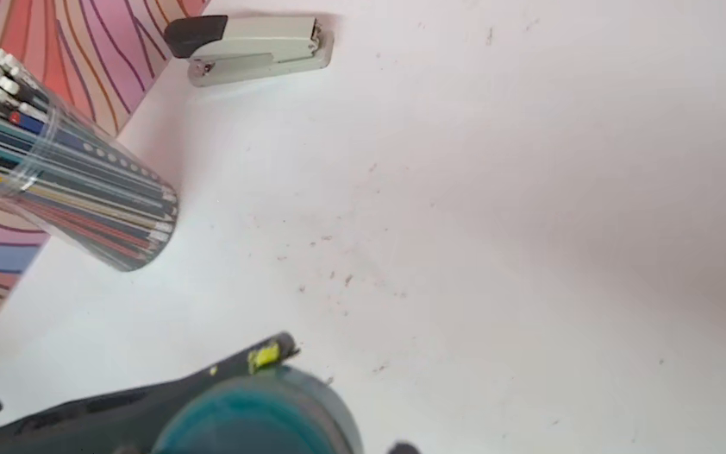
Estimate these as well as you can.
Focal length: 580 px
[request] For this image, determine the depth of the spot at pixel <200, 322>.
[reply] 43.3 cm, roughly.
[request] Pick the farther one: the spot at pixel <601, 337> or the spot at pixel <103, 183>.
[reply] I think the spot at pixel <103, 183>.
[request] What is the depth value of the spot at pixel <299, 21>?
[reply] I'd say 46.8 cm.
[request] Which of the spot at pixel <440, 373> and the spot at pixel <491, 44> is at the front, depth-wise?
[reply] That's the spot at pixel <440, 373>.
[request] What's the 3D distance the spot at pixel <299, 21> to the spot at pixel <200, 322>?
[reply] Close to 24.0 cm.
